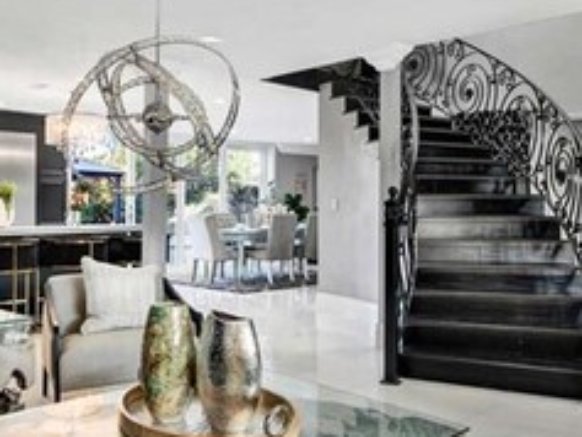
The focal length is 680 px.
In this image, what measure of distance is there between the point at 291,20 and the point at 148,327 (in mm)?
3016

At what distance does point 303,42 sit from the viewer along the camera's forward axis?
526 cm

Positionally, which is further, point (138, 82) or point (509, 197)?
point (509, 197)

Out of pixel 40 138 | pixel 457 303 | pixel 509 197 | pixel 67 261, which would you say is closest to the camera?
pixel 457 303

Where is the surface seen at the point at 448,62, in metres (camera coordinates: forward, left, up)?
(6.63, -1.57, 1.55)

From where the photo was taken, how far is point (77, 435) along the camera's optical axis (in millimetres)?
2232

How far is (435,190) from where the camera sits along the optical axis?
21.6ft

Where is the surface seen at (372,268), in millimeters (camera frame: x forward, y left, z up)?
(7572, -917, -546)

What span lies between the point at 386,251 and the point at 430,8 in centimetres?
172

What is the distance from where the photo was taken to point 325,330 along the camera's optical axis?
6.69 metres

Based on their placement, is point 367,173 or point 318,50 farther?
point 367,173

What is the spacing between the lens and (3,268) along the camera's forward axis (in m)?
6.69

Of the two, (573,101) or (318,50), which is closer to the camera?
(318,50)

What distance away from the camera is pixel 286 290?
947 centimetres

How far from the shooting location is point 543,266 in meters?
5.25

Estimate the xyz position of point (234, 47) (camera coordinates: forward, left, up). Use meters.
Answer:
(5.39, 0.44, 1.37)

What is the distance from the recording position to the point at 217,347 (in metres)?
2.11

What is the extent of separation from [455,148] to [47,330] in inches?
173

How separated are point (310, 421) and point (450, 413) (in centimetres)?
193

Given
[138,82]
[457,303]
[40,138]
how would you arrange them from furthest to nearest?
1. [40,138]
2. [457,303]
3. [138,82]

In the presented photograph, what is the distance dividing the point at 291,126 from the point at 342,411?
902cm

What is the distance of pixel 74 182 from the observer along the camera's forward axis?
10403mm

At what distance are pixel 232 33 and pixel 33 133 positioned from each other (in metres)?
4.92
